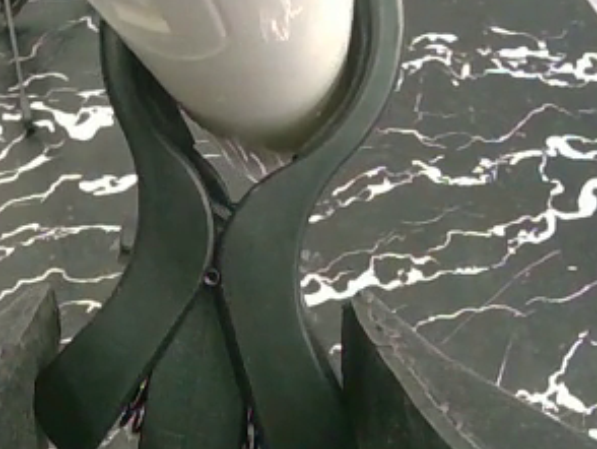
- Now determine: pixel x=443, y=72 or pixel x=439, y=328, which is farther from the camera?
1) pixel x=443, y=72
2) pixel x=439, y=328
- 1
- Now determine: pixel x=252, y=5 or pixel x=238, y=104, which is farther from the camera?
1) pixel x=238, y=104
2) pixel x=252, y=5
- 1
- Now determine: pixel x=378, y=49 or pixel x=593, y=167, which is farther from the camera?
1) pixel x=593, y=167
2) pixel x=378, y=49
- 1
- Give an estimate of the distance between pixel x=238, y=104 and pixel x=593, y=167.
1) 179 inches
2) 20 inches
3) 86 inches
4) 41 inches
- 2
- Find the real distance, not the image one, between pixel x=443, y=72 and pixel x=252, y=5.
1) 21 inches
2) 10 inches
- 1
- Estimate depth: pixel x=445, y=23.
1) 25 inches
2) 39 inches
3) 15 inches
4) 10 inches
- 1
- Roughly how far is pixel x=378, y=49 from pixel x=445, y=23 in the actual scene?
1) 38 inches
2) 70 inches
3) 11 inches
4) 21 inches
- 4
